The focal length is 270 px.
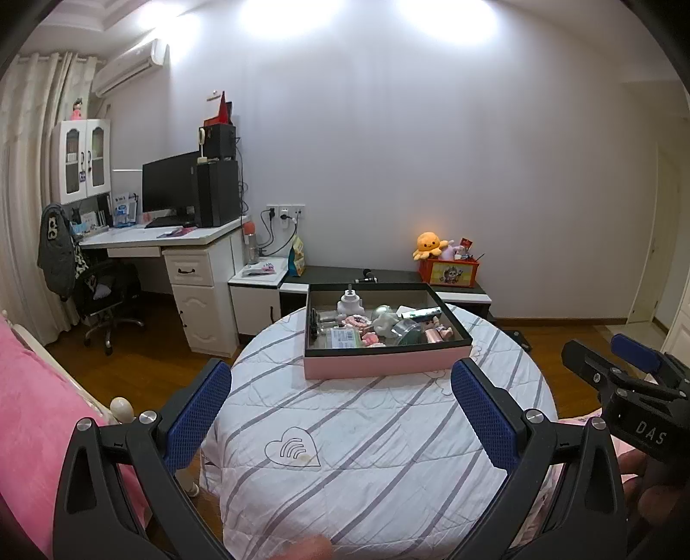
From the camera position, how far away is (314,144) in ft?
4.657

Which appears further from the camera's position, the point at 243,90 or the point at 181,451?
the point at 243,90

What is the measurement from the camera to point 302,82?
1266 millimetres

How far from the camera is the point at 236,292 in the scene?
1.413 m

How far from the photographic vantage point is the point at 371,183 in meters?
1.487

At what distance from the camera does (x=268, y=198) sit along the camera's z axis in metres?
1.573

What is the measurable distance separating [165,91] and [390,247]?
206.7 centimetres

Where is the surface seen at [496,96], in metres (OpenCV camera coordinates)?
(1.009, -1.201, 1.159)

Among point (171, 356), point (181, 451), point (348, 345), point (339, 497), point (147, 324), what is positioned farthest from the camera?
point (147, 324)

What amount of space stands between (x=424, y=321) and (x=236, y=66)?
187.9 centimetres

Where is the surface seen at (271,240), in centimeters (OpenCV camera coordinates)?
(-43.3, -27.6, 166.2)

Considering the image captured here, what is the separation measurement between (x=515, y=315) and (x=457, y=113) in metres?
1.509

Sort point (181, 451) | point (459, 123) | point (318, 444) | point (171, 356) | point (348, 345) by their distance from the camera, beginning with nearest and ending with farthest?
1. point (181, 451)
2. point (318, 444)
3. point (348, 345)
4. point (459, 123)
5. point (171, 356)

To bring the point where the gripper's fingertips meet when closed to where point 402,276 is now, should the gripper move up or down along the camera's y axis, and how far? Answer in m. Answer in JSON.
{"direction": "up", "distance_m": 0.076}

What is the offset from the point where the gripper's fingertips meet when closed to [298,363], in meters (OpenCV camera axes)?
(-0.068, 0.100, 0.301)

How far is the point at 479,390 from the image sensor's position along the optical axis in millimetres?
81

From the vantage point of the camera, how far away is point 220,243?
128.0 cm

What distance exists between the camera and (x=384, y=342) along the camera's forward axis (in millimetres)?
481

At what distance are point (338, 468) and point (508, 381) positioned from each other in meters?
0.320

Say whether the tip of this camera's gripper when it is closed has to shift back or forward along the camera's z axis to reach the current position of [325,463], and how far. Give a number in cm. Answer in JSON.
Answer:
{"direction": "forward", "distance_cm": 13.0}

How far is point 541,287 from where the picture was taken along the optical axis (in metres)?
1.617

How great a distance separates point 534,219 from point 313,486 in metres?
1.956

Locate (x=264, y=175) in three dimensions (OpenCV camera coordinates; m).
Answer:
(-0.463, -0.674, 1.513)

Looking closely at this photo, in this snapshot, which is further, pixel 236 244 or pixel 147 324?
pixel 147 324

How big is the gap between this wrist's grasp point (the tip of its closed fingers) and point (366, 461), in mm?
224

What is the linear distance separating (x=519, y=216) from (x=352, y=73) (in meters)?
1.404

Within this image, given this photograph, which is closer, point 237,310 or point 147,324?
point 237,310
